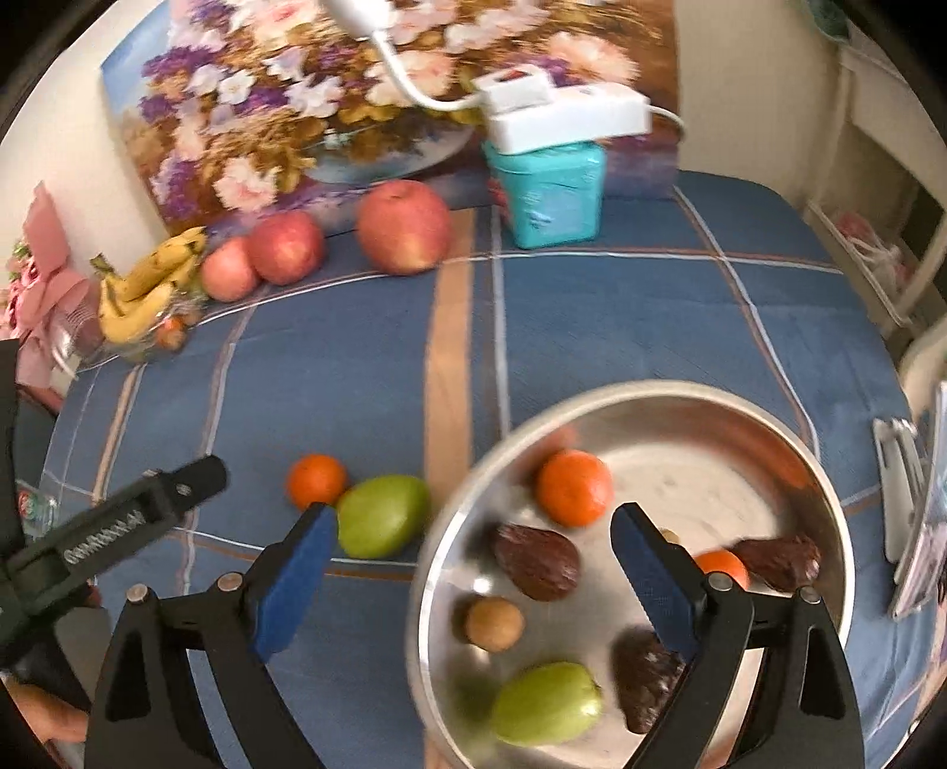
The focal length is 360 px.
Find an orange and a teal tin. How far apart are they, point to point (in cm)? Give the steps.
Orange: pixel (573, 484), depth: about 15.5 cm
Teal tin: pixel (547, 193), depth: about 22.5 cm
Gap in the image plane: about 18.8 cm
Depth gap = 22.5 - 15.5 = 7.0 cm
Straight-line distance = sqrt(gap in the image plane^2 + depth gap^2) = sqrt(18.8^2 + 7.0^2) = 20.1 cm
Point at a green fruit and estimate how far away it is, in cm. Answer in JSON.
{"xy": [383, 513], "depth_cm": 16.4}
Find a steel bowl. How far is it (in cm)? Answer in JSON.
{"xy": [718, 474], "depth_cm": 16.6}
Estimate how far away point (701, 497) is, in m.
0.165
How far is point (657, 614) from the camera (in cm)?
7.3
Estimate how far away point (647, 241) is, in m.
0.257
